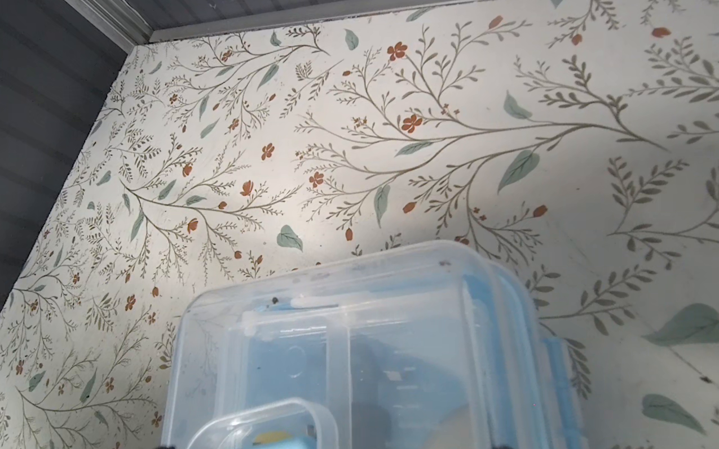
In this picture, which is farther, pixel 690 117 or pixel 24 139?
pixel 24 139

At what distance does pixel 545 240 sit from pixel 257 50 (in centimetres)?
36.8

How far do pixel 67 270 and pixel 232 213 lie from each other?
0.28 meters

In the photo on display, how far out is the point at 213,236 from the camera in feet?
1.20

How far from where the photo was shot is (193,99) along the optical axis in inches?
18.58

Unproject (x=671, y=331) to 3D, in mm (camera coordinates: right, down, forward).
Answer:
(152, 50, 195)

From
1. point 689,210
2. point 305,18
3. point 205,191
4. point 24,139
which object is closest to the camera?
point 689,210

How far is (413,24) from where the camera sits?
0.35 meters

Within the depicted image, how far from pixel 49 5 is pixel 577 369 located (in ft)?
2.53

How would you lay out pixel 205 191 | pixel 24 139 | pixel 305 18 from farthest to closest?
pixel 24 139 → pixel 305 18 → pixel 205 191

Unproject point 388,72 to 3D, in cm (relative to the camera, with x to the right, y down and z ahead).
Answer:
(2.3, -12.2, 34.2)

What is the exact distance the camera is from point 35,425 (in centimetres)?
38.2

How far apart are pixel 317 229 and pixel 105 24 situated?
1.845ft

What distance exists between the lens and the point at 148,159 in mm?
470

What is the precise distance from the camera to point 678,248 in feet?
0.68

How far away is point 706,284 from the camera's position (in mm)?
197

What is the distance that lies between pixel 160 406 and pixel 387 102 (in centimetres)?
31.8

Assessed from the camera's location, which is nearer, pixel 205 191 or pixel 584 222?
pixel 584 222

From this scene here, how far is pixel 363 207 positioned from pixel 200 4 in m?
0.43

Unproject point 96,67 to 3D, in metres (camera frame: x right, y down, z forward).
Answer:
(-0.434, -0.241, 0.611)

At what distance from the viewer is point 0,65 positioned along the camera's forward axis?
512 mm

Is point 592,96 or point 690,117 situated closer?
point 690,117

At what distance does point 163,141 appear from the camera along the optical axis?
0.47 m
